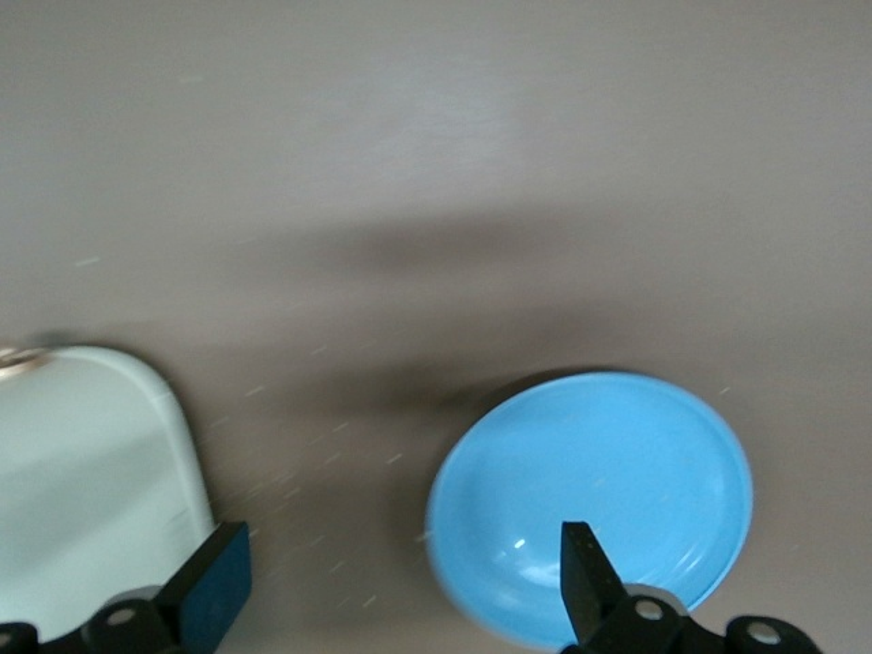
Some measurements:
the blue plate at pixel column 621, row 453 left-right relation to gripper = Right
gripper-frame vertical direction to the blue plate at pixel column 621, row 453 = Down
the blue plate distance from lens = 334 millimetres
